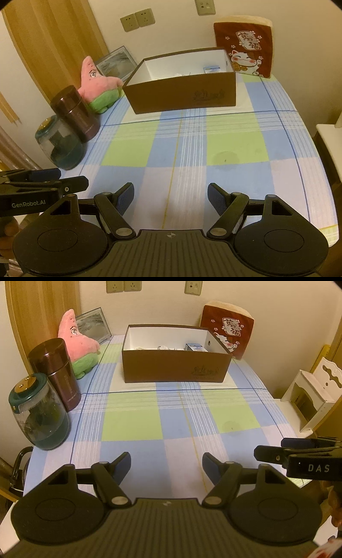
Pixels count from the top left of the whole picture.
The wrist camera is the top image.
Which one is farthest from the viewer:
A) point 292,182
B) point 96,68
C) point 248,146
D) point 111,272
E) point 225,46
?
point 96,68

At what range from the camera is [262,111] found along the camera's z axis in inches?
16.54

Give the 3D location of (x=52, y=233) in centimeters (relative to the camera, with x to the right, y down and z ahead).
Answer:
(-4.8, 3.8, 4.3)

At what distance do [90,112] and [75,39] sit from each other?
14.87 inches

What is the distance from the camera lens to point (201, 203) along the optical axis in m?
0.293

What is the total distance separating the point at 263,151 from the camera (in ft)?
1.091

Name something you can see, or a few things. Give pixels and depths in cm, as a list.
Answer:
- beckoning cat (244, 60): 53.2 cm

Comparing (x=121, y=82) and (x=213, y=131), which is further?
(x=121, y=82)

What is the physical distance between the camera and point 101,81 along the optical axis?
0.560 metres

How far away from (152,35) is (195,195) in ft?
2.518

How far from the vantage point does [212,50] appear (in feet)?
1.807

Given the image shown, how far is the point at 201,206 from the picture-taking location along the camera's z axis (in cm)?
28.9

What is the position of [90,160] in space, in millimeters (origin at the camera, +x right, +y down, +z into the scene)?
(-253, 68, 455)

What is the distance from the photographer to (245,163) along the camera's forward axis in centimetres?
32.6

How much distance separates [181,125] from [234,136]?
15.3 centimetres

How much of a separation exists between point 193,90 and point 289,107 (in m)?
0.315

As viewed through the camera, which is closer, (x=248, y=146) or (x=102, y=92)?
(x=248, y=146)

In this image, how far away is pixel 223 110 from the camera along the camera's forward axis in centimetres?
46.2
